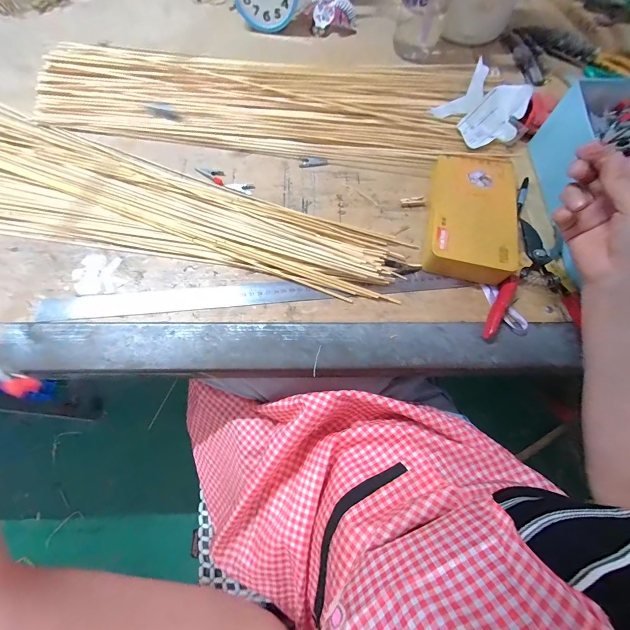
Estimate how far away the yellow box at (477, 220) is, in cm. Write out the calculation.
Edge pixels: (471, 157), (471, 282)
Real span ≈ 16.8 cm
Apparent span = 282 − 157 = 125 px
Focal length ≈ 310 px
Distance from the camera = focal length × real span / apparent span = 310 × 16.8 / 125 = 41.7 cm
